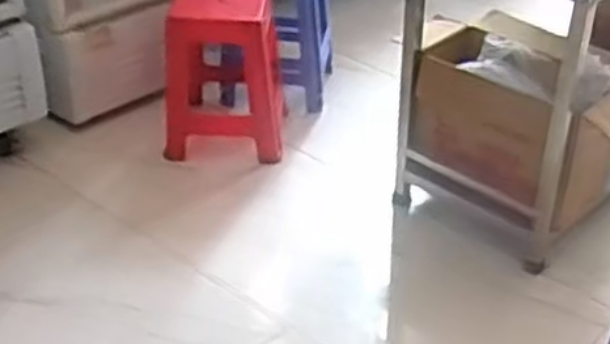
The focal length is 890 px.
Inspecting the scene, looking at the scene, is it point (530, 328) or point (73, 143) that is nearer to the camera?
point (530, 328)

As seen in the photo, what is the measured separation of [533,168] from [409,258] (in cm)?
47.6

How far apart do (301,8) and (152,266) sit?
3.192ft

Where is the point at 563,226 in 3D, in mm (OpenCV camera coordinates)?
(631, 132, 2114)

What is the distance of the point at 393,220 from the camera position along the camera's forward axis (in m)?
2.402

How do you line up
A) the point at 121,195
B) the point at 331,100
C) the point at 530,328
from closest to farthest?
the point at 530,328 < the point at 121,195 < the point at 331,100

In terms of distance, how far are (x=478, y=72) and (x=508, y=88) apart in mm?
85

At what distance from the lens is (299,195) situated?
8.167ft

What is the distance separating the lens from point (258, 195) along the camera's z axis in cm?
247.5

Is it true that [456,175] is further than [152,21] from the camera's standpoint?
No

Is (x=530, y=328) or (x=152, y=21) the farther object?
(x=152, y=21)

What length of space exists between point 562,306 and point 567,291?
46mm

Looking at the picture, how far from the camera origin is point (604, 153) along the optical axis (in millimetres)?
2155

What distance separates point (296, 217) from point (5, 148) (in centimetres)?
82.3

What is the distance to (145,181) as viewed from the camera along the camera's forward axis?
2.540 metres

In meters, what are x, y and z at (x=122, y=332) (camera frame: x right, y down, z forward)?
(-0.381, 0.341, 1.924)

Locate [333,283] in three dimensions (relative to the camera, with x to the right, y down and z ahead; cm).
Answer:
(7.8, 30.8, 245.7)

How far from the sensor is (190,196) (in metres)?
2.498

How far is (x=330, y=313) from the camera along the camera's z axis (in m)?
2.444

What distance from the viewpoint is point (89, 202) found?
8.131ft

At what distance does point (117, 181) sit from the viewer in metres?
2.560

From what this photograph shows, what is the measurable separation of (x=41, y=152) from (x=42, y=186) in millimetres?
215

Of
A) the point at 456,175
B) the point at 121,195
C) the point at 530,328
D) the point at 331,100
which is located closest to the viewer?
the point at 530,328
